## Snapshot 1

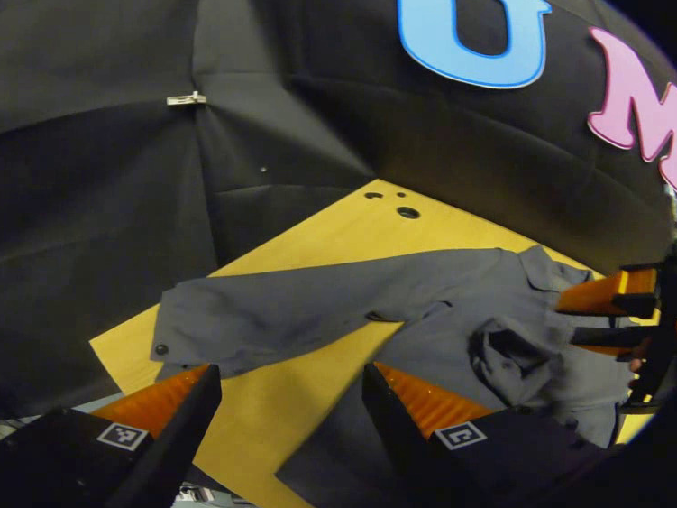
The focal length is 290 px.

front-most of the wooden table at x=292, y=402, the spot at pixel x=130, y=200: the wooden table at x=292, y=402
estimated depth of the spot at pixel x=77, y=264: 433 millimeters
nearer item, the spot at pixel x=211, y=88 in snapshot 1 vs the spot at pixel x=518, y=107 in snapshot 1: the spot at pixel x=518, y=107 in snapshot 1
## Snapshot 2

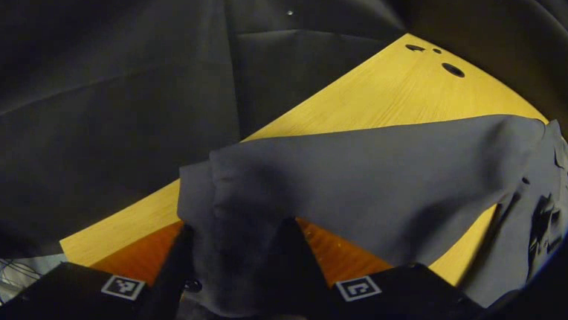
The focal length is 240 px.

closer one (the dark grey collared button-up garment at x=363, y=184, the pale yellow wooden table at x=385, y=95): the dark grey collared button-up garment
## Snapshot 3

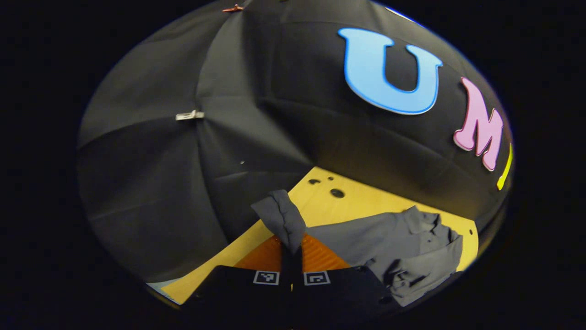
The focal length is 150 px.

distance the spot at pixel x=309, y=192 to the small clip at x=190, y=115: 489 millimeters
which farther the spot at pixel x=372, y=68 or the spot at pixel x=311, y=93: the spot at pixel x=311, y=93
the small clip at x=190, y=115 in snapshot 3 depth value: 361 millimeters
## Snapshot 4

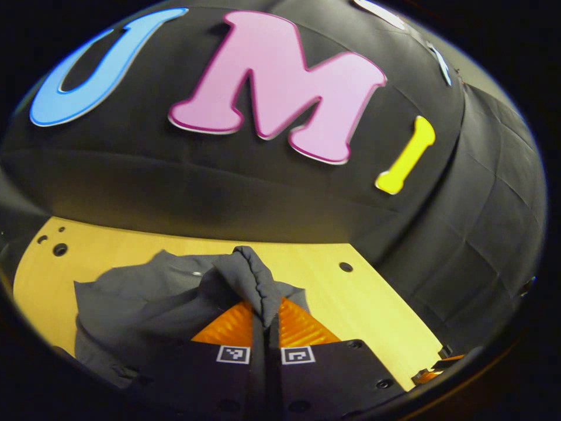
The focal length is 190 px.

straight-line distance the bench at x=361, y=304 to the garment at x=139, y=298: 513 millimeters
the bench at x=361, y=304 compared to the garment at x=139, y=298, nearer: the garment
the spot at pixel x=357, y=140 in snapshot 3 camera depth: 421 millimeters
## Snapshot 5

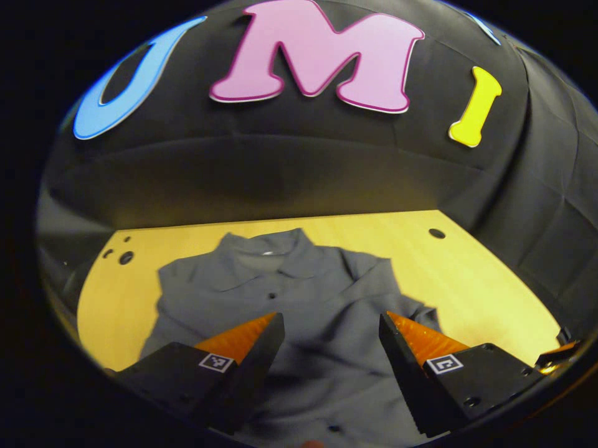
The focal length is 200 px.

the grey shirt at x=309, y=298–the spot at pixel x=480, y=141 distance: 595 millimeters
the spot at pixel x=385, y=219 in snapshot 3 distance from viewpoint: 343 millimeters
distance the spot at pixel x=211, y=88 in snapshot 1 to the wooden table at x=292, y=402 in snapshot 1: 703 millimeters
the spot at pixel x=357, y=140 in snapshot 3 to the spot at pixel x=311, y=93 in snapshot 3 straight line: 217 millimeters
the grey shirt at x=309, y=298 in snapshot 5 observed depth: 293 millimeters
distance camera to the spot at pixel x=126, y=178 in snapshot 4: 258 millimeters
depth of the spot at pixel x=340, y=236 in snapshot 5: 438 millimeters
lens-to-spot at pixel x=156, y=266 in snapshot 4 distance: 308 millimeters
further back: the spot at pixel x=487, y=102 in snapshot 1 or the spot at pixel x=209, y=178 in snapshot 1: the spot at pixel x=209, y=178 in snapshot 1
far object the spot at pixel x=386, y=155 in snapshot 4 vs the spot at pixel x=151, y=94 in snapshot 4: the spot at pixel x=386, y=155 in snapshot 4
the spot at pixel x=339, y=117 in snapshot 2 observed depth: 234 millimeters
